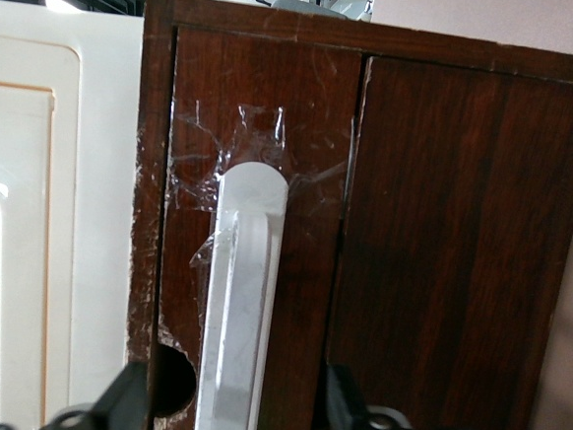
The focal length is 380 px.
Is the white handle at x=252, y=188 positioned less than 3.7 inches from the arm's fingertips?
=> yes
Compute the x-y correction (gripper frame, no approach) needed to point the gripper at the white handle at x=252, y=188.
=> right by 0.3 inches; up by 2.8 inches
